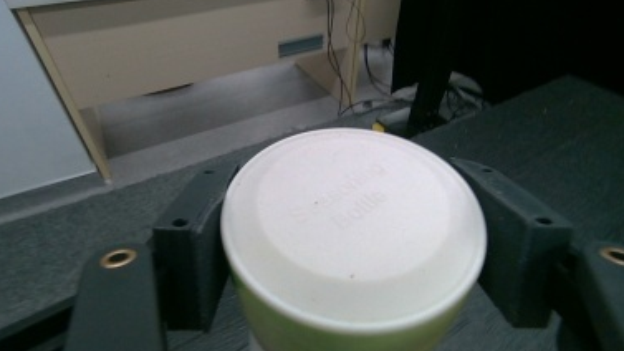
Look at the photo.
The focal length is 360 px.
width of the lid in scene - 5.5 centimeters.
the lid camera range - 7.3 centimeters.
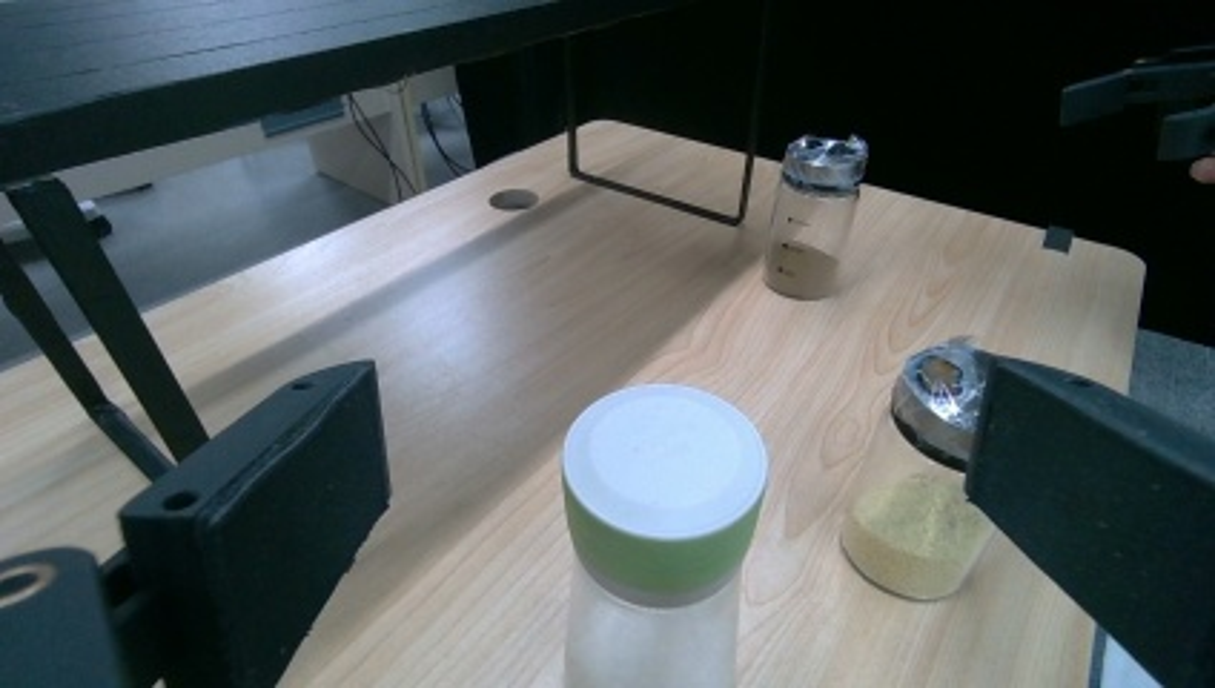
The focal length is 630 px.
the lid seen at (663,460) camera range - 19.8 centimeters.
